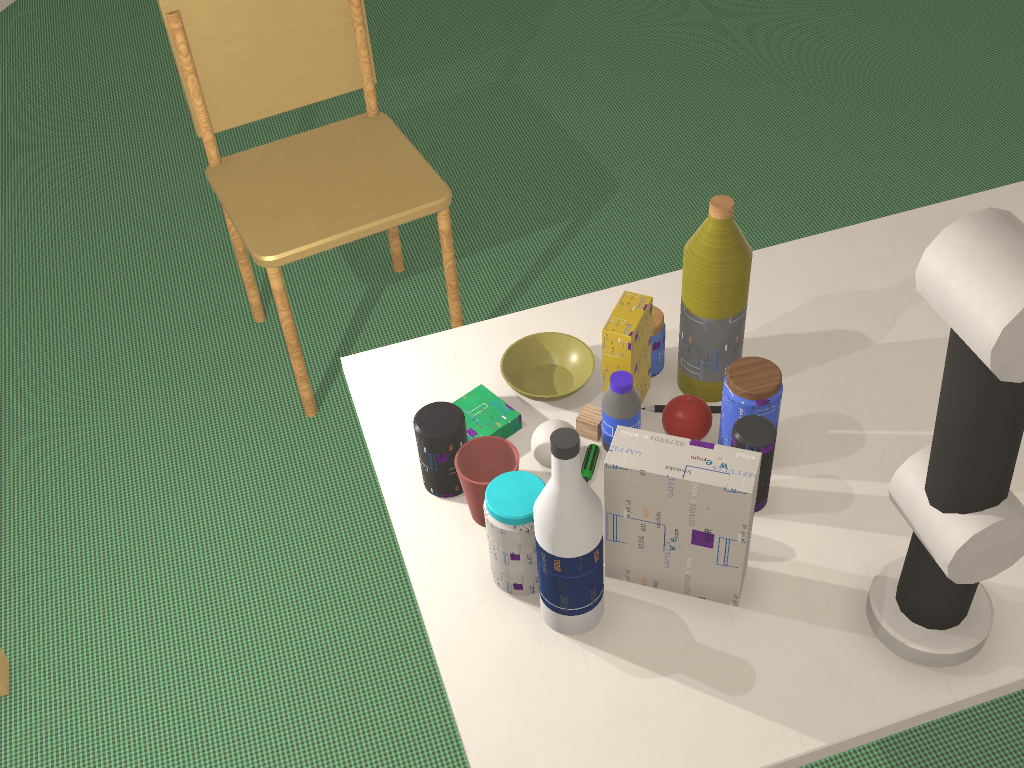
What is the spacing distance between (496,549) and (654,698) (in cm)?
24.6

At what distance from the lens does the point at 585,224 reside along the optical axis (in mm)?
3077

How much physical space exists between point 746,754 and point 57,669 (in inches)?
57.70

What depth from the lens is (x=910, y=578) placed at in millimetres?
1269

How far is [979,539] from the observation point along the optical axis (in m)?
1.143

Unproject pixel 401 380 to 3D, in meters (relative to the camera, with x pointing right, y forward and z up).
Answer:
(-0.162, 1.688, 0.005)

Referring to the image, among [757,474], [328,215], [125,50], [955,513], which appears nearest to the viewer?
[955,513]

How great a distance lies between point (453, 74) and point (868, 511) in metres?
2.593

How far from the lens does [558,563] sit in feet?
4.146

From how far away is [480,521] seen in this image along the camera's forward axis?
1475mm

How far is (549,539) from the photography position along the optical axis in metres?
1.241

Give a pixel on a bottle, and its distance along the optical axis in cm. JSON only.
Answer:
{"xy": [569, 542], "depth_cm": 123.4}

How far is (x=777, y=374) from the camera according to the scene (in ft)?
4.730

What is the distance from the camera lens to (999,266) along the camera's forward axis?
948 millimetres

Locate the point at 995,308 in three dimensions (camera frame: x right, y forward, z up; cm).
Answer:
(39.4, 93.6, 6.1)

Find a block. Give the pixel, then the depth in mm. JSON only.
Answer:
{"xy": [590, 423], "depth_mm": 1557}

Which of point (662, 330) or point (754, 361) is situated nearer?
point (754, 361)

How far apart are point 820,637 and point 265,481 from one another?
146.0 centimetres

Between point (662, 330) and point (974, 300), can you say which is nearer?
point (974, 300)
